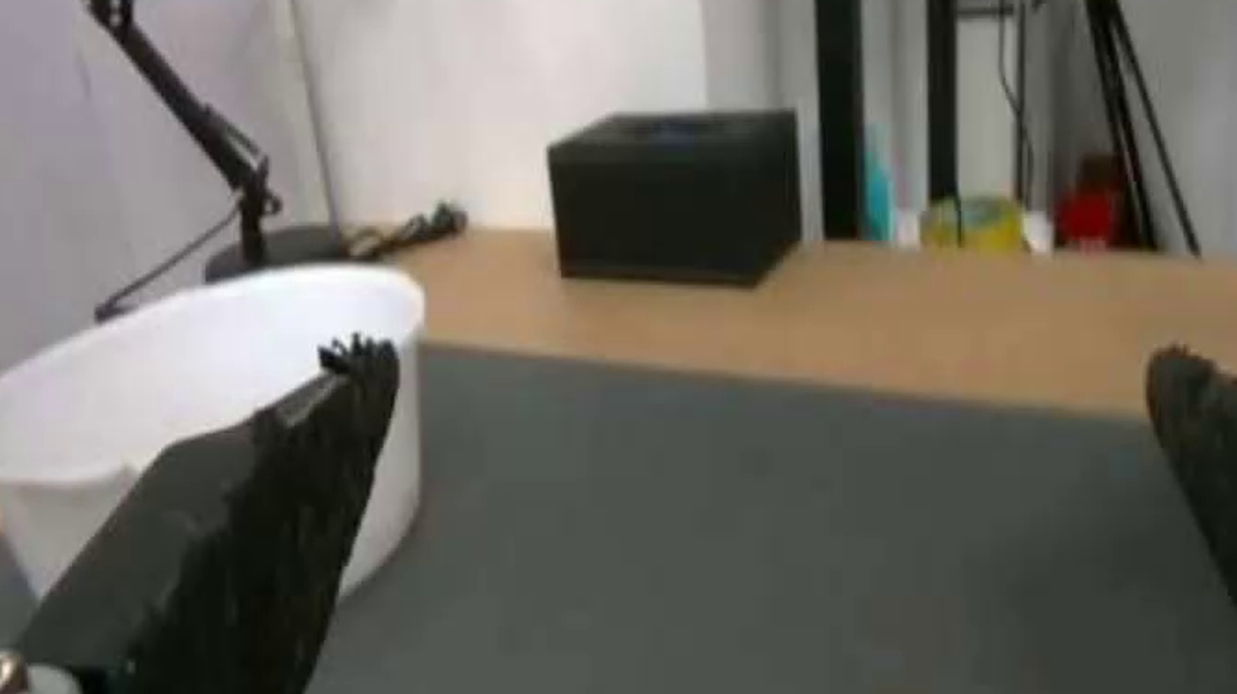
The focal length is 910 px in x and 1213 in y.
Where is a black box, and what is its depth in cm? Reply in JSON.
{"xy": [660, 195], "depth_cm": 79.4}
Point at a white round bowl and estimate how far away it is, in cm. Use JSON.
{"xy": [62, 435], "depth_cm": 50.8}
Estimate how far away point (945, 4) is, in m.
1.418
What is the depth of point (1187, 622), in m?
0.387
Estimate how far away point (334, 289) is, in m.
0.591
